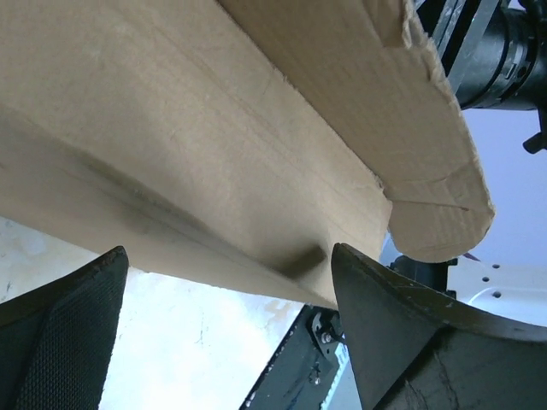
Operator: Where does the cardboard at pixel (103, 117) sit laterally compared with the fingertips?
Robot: Left by 3.1 cm.
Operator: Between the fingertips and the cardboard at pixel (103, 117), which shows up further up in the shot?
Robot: The cardboard at pixel (103, 117).
